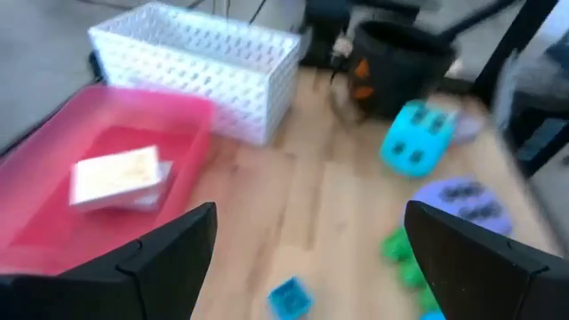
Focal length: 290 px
how much the gripper must go left-right, up-down and front-back for touching the small blue brick near (289, 298)?
A: left 8 mm, up 166 mm, forward 123 mm
B: left 8 mm, down 166 mm, forward 123 mm
B
